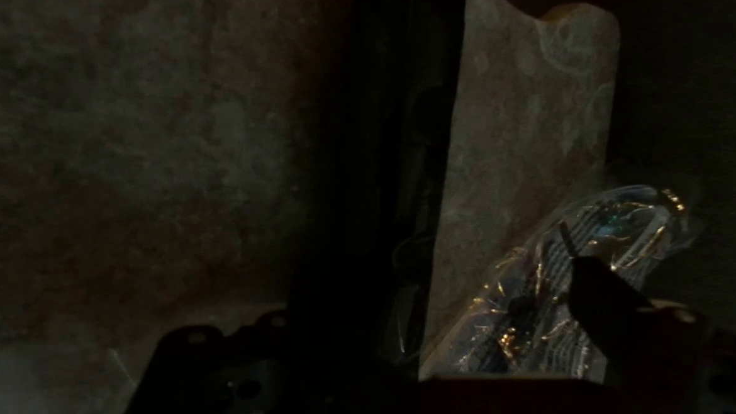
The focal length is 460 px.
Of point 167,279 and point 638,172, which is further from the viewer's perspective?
point 638,172

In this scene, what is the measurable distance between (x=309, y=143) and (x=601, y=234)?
7.57 inches

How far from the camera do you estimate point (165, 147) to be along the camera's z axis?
125 mm

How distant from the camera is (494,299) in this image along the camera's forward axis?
243 millimetres

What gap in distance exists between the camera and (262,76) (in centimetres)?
14.1

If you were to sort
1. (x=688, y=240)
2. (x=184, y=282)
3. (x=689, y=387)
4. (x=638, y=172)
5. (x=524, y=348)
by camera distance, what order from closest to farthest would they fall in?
(x=689, y=387) → (x=184, y=282) → (x=524, y=348) → (x=688, y=240) → (x=638, y=172)

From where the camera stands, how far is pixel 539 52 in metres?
0.247

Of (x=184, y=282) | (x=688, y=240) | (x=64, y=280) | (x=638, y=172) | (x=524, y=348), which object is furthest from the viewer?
(x=638, y=172)

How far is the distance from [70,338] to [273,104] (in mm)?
86

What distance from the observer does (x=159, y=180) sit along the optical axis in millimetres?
125

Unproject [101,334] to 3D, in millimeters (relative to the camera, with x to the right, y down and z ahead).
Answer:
(-71, 34, 122)

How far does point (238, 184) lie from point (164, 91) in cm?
3.4

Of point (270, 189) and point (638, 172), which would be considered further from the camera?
point (638, 172)

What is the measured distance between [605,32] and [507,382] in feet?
0.916

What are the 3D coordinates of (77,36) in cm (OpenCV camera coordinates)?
(-6.8, -4.0, 10.7)

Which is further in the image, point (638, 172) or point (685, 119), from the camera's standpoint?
point (638, 172)

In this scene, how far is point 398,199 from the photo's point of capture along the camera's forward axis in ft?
0.485

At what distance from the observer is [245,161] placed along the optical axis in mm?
142

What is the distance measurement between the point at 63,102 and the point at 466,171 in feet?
0.542

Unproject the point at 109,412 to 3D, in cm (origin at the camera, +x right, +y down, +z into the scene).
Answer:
(-7.2, 5.7, 12.8)

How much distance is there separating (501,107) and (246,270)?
15.3 cm

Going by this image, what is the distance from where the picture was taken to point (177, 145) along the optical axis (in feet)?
0.416

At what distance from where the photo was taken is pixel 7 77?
0.327 feet
